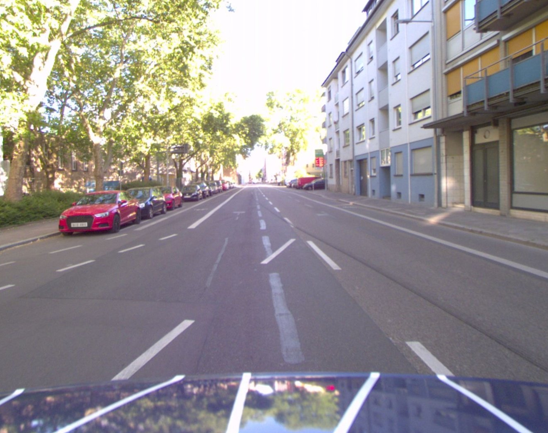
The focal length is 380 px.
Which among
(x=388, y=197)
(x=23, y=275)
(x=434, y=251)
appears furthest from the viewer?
(x=388, y=197)

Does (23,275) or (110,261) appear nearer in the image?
(23,275)

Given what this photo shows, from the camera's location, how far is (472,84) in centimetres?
1513

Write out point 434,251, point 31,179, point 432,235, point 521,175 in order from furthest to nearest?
point 31,179
point 521,175
point 432,235
point 434,251

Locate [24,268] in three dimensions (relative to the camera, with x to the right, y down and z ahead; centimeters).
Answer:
(-543, 110, 795)

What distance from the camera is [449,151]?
56.6 ft

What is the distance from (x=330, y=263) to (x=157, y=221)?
37.4ft

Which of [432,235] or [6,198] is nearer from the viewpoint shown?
[432,235]

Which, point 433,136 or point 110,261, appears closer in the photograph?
point 110,261

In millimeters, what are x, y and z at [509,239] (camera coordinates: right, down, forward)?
(5968, 542, 10236)

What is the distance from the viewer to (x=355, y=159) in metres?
32.5

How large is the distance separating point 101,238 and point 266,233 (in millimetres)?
5300

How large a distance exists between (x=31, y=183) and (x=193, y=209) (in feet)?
86.7

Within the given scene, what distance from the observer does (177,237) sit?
1172 cm

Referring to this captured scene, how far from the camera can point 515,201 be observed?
13314 mm

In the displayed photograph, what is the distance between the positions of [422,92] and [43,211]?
1852cm

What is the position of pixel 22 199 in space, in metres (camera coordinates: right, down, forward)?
(-10.22, -0.71, 14.61)

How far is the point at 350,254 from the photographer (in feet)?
28.2

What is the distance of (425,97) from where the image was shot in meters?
19.2

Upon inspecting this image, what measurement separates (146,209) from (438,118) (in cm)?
1402

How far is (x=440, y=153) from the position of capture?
58.7ft

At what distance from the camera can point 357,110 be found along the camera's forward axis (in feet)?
103

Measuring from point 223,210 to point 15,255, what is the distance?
41.6ft
